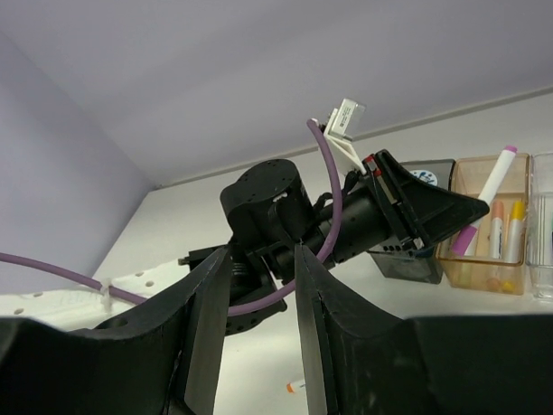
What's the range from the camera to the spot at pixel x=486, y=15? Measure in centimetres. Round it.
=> Its depth is about 53 centimetres.
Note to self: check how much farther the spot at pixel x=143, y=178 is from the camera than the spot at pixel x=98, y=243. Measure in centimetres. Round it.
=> My estimate is 14 centimetres.
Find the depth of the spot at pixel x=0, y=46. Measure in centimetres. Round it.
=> I'd estimate 79 centimetres.
